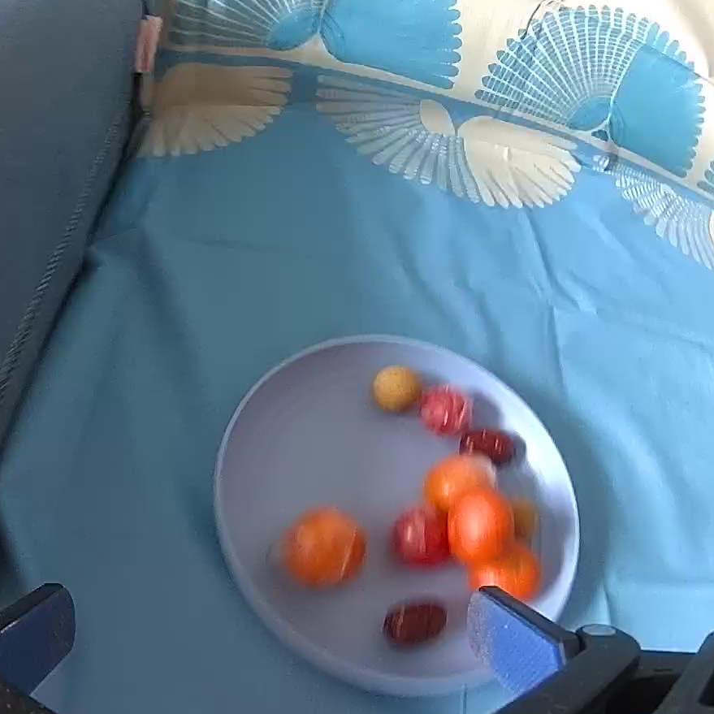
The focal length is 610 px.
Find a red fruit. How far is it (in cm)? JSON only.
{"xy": [421, 531], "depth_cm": 29.3}
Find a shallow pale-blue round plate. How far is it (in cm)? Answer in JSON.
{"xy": [308, 439], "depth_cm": 32.9}
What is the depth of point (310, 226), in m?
0.433
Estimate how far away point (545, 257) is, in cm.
45.1
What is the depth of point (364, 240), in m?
0.433
